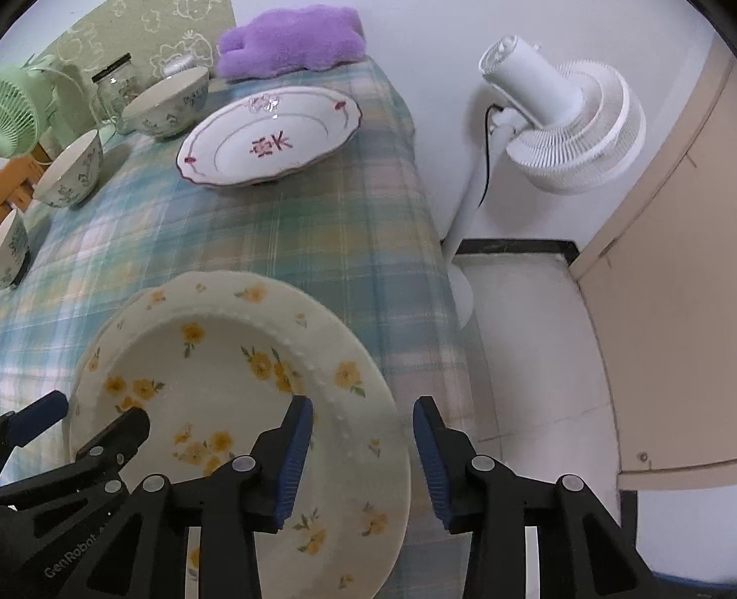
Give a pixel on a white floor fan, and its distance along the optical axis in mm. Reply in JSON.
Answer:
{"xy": [558, 124], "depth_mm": 359}

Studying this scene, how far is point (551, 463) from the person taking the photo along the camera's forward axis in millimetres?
754

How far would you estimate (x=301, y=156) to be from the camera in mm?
255

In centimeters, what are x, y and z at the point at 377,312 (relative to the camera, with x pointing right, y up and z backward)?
(0.6, -0.8, -19.0)

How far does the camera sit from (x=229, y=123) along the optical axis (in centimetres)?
27.2

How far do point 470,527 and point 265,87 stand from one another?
0.505 meters

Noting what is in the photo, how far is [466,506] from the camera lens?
0.199 ft

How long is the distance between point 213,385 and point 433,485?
0.132 meters

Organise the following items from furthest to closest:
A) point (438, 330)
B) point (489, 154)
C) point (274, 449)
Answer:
point (489, 154) → point (438, 330) → point (274, 449)

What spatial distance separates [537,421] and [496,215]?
669 millimetres

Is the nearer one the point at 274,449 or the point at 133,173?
the point at 274,449

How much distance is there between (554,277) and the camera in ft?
3.451

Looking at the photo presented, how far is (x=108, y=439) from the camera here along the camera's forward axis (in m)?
0.086

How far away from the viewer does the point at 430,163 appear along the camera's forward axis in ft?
2.286

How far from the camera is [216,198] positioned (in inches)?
9.55

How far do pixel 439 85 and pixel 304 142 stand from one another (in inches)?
16.53

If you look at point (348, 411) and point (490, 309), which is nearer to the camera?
point (348, 411)

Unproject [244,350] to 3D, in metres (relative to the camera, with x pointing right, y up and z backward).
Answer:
(-0.064, -0.025, -0.148)
